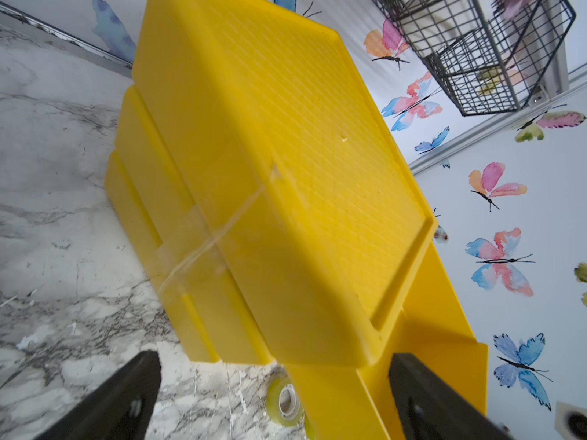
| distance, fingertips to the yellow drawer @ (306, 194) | 73mm |
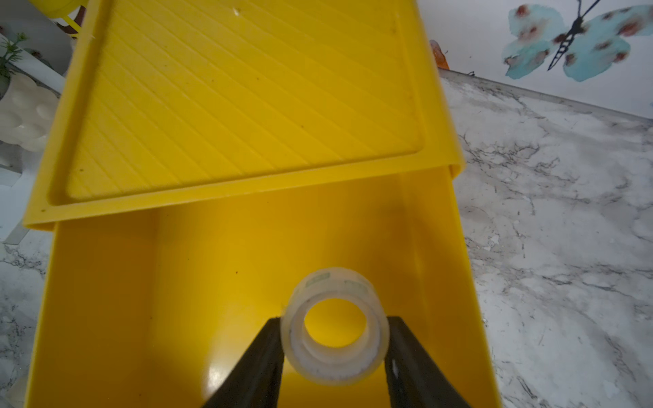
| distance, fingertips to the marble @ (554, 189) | 359mm |
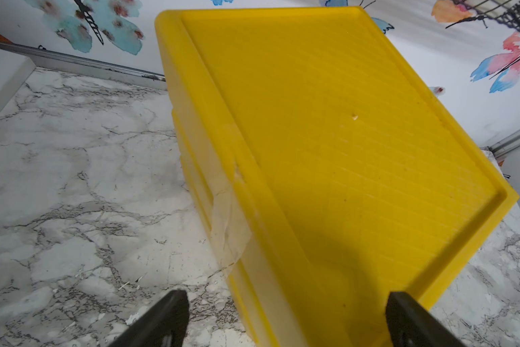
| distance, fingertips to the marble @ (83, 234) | 289mm |
